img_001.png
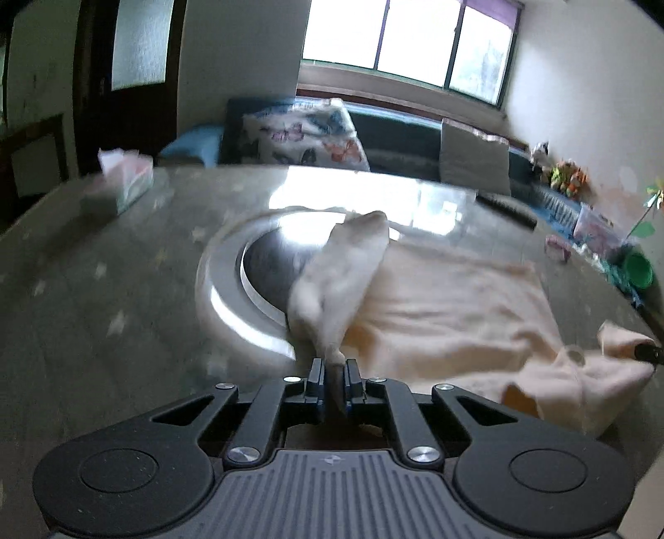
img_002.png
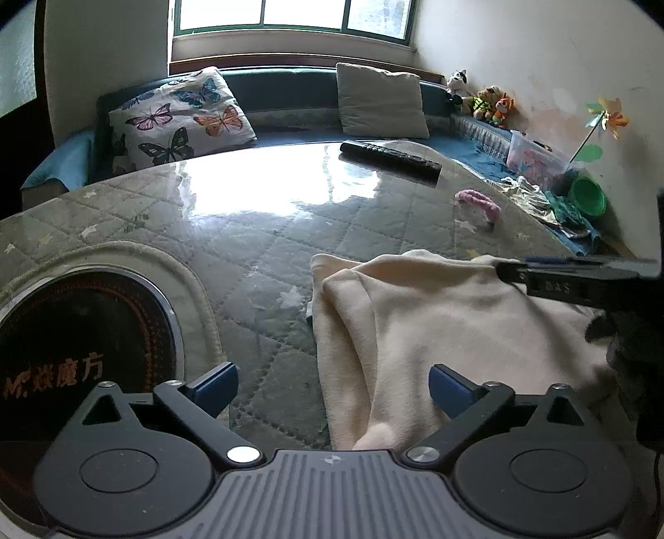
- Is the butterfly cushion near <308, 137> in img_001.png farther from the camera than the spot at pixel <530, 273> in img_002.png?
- yep
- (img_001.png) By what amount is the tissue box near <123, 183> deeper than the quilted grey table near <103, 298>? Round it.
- approximately 0.12 m
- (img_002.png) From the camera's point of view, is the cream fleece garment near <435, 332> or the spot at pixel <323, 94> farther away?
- the spot at pixel <323, 94>
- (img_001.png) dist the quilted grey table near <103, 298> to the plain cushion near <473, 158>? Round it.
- approximately 2.15 m
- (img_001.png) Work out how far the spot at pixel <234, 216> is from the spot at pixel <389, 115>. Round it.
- approximately 1.74 m
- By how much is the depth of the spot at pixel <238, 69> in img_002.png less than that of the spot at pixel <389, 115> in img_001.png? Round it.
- 0.37 m
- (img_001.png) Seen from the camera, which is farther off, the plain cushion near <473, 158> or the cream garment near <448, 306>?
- the plain cushion
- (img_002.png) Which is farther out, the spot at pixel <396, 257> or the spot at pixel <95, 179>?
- the spot at pixel <95, 179>
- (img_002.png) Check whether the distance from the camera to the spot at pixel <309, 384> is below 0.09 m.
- nope
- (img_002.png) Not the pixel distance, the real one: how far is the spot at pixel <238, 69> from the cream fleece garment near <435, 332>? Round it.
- approximately 1.85 m
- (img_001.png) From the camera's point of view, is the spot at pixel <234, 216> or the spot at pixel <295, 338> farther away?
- the spot at pixel <234, 216>
